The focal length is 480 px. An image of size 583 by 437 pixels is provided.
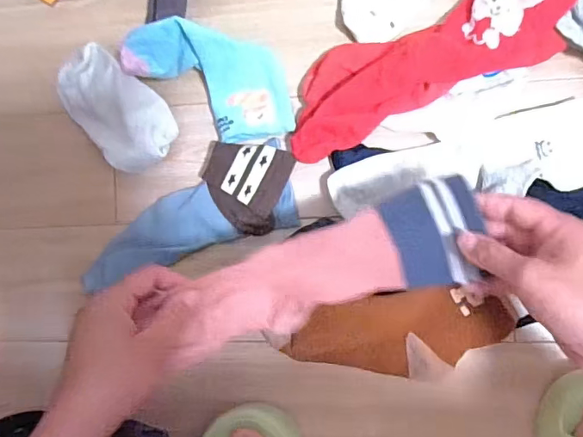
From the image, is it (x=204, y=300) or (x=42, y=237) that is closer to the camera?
(x=204, y=300)

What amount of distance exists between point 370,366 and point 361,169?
0.19m

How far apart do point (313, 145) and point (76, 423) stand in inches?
11.75

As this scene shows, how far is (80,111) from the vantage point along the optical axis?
1.670ft

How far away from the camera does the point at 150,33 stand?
0.44 meters

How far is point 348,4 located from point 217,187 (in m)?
0.22

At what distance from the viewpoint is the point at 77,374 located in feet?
1.05

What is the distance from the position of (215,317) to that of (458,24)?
34.3 cm

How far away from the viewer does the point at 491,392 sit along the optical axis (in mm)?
453

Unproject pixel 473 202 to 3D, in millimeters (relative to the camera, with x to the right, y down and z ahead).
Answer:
(141, -12, 370)

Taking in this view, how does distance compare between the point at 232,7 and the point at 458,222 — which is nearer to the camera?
the point at 458,222

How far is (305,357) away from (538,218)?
24.2 cm

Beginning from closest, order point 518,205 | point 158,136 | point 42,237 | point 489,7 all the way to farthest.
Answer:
1. point 518,205
2. point 489,7
3. point 158,136
4. point 42,237

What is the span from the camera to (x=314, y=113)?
460 millimetres

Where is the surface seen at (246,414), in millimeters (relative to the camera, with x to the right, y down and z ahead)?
(-42, 186, 459)

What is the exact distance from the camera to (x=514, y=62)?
17.11 inches

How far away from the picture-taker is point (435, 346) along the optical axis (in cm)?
44.4

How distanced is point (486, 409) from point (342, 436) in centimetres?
14.3

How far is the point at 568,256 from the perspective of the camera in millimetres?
310

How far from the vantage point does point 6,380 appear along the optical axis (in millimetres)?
543

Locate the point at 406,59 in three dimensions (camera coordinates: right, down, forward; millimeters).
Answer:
(100, -138, 416)

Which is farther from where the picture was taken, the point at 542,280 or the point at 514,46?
the point at 514,46

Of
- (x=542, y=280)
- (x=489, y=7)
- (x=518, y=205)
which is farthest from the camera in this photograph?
(x=489, y=7)
